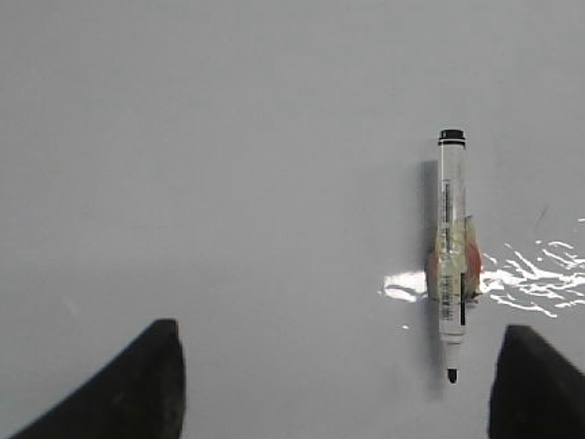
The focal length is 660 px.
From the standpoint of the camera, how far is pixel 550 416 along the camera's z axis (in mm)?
91

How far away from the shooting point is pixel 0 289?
392 mm

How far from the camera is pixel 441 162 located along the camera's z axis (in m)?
0.36

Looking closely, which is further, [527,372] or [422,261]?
[422,261]

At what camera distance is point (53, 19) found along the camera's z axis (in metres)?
0.40

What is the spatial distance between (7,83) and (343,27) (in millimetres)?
200

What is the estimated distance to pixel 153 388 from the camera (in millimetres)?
97

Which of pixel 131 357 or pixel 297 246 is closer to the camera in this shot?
pixel 131 357

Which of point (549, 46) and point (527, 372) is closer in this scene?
point (527, 372)

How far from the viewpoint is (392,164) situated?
0.39 metres

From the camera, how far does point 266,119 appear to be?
39.3 centimetres

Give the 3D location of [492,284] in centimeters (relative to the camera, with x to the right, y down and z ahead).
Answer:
(11.4, 3.7, 37.7)

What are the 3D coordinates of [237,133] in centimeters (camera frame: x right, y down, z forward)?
(-3.3, -5.1, 39.3)

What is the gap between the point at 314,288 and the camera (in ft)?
1.25

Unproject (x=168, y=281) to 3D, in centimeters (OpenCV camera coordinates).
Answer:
(-7.0, 3.5, 38.7)

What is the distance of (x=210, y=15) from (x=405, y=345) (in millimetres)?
225

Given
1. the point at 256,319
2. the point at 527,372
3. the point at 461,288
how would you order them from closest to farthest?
the point at 527,372 < the point at 461,288 < the point at 256,319

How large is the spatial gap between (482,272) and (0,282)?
0.893 feet

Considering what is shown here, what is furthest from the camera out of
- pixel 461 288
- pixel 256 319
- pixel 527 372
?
pixel 256 319

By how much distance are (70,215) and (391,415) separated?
0.699ft

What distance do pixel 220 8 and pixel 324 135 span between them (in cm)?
10.0

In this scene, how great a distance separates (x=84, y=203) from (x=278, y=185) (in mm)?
112

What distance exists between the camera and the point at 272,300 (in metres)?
0.38
